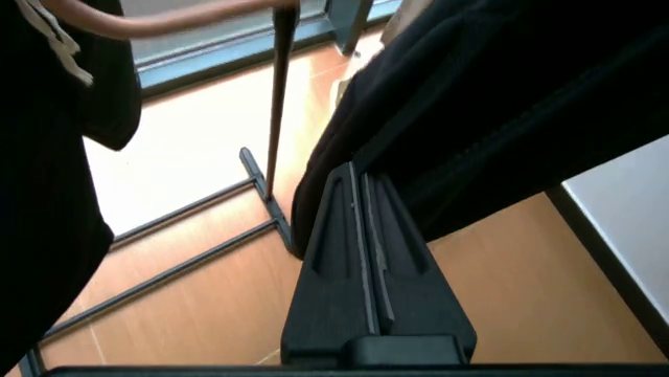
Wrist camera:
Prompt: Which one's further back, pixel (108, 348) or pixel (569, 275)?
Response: pixel (569, 275)

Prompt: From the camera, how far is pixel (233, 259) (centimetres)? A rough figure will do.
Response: about 107 cm

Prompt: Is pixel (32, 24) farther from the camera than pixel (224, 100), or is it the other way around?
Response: pixel (224, 100)

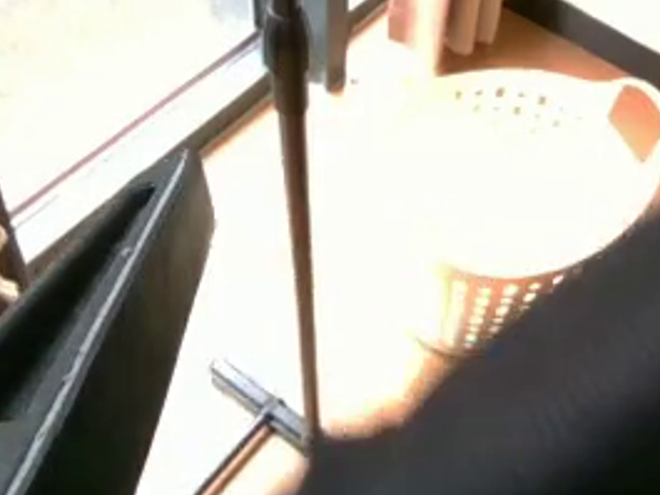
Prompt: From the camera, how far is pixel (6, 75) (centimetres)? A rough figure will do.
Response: about 121 cm

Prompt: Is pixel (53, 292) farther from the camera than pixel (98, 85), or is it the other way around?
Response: pixel (98, 85)

